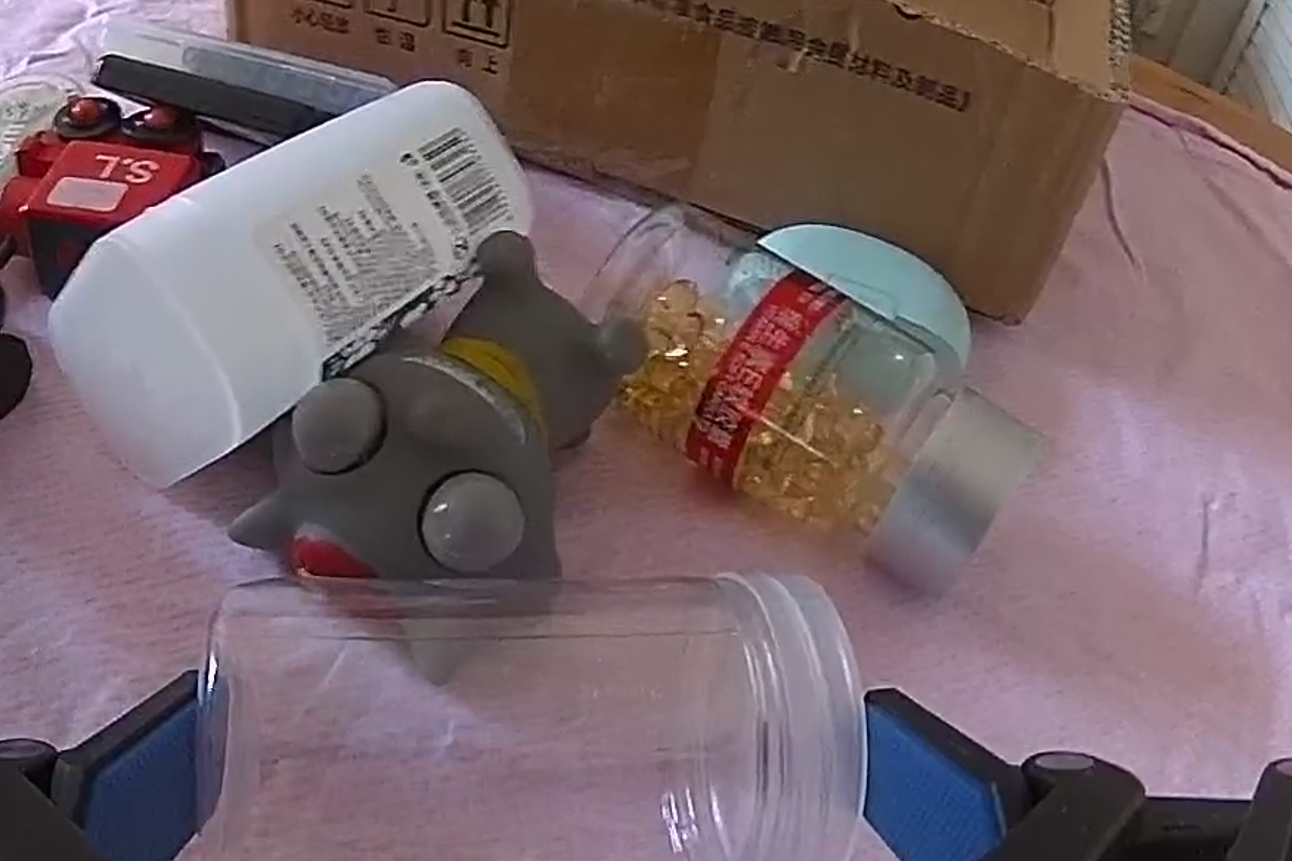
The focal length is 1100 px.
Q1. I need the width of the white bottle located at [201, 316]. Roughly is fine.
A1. 4 centimeters

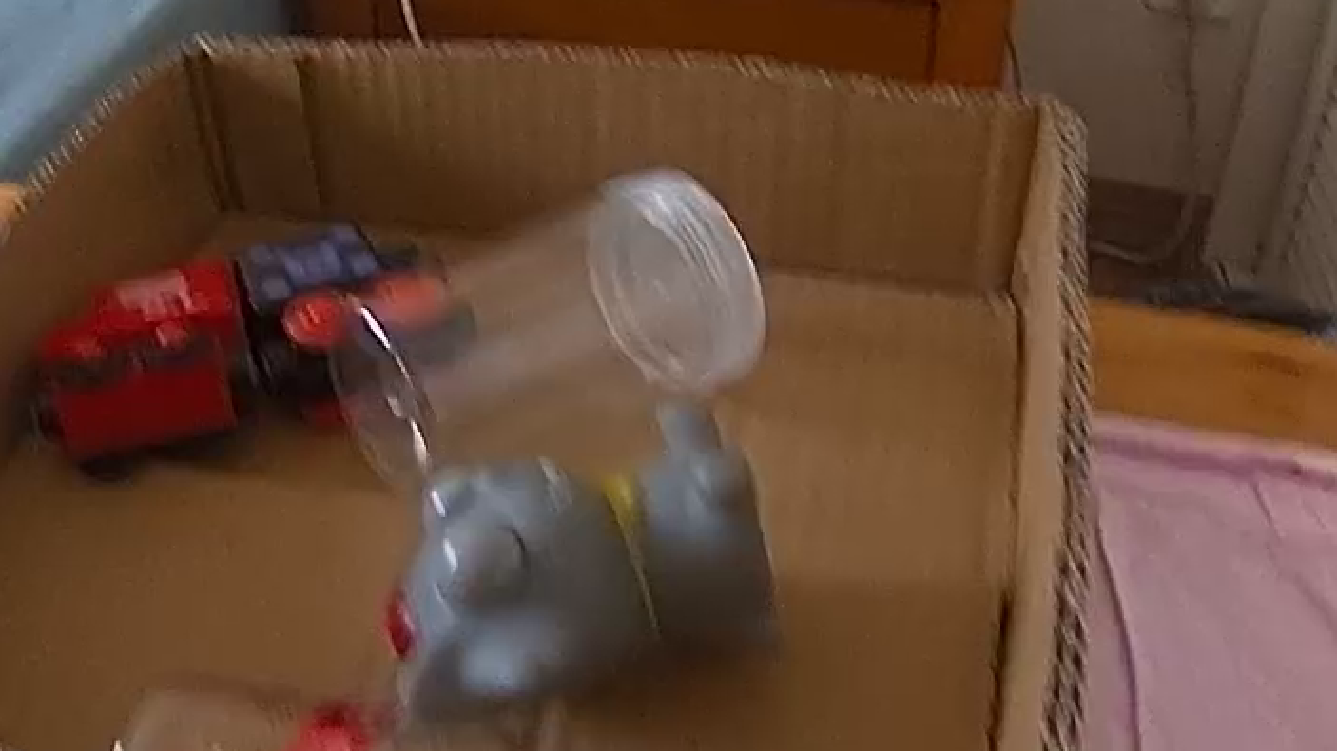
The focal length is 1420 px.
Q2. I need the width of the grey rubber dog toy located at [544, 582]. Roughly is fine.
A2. 4 centimeters

